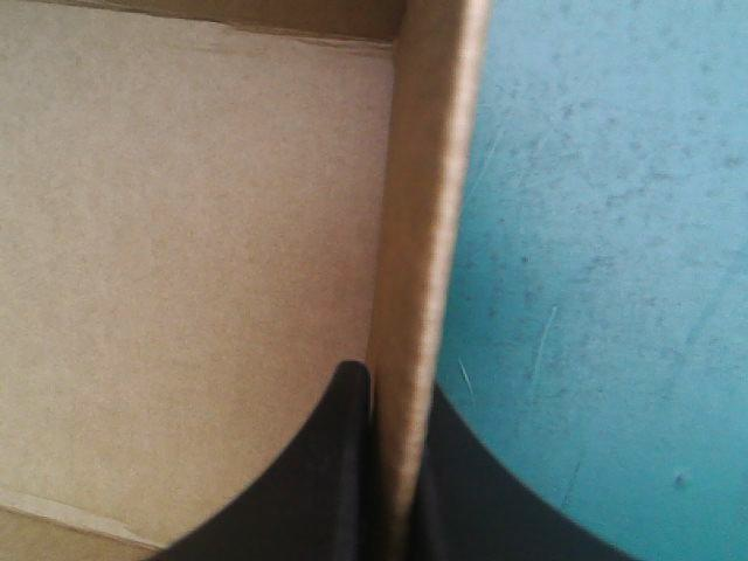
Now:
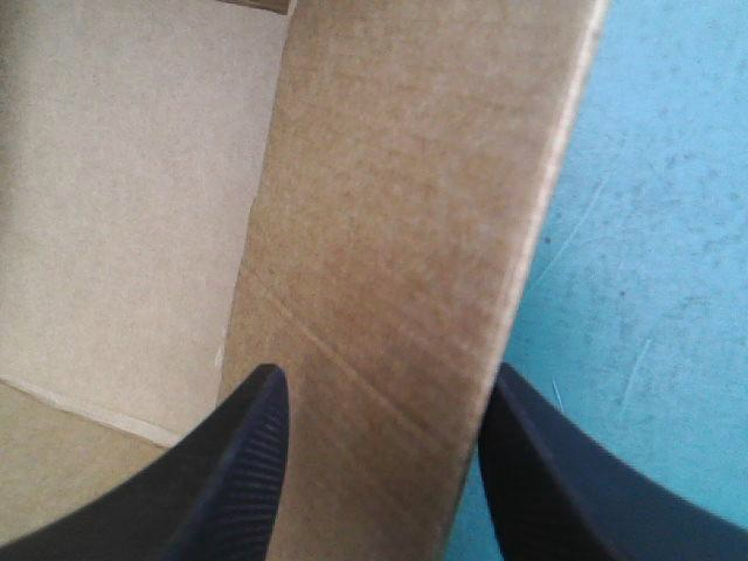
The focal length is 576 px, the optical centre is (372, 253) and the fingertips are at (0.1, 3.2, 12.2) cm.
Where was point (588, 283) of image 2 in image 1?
[487, 251]
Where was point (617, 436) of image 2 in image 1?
[529, 413]
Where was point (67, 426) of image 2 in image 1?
out of view
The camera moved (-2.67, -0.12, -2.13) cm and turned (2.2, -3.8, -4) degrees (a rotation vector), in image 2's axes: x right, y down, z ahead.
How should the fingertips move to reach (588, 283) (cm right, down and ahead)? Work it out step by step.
In image 1: (487, 251)
Lens distortion: small
With the camera's turn undone = (487, 251) rotated by (-2.2, 3.8, 4) degrees = (526, 283)
Parallax in x = 526 - 588 = -62 px
Pixels from centre = 526 - 372 = 154 px
Depth = (focal length * move right - pixels from centre * move ahead) / parallax = (576 * (-2.67) - 154 * (-2.13)) / (-62) = (-1537.92 - (-328.02)) / (-62) = -1209.9 / (-62) = 19.5 cm
Right of the camera = (x - centre x) * depth / focal length = (588 - 372) * 19.5 / 576 = 7.3 cm
Down from the camera = (y - centre y) * depth / focal length = (283 - 253) * 19.5 / 576 = 1.0 cm
From the fingertips = (right, down, depth) - fingertips = (7.3, 1.0, 19.5) - (0.1, 3.2, 12.2) = (7.2, -2.2, 7.3) cm
Between the fingers? no
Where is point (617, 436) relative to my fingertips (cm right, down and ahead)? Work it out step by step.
In image 1: (529, 413)
Lens distortion: small
With the camera's turn undone = (529, 413) rotated by (-2.2, 3.8, 4) degrees = (560, 453)
Parallax in x = 560 - 617 = -57 px
Pixels from centre = 560 - 372 = 188 px
Depth = (focal length * move right - pixels from centre * move ahead) / parallax = (576 * (-2.67) - 188 * (-2.13)) / (-57) = (-1537.92 - (-400.44)) / (-57) = -1137.48 / (-57) = 20.0 cm
Right of the camera = (x - centre x) * depth / focal length = (617 - 372) * 20.0 / 576 = 8.5 cm
Down from the camera = (y - centre y) * depth / focal length = (436 - 253) * 20.0 / 576 = 6.4 cm
From the fingertips = (right, down, depth) - fingertips = (8.5, 6.4, 20.0) - (0.1, 3.2, 12.2) = (8.4, 3.2, 7.8) cm
Between the fingers? no
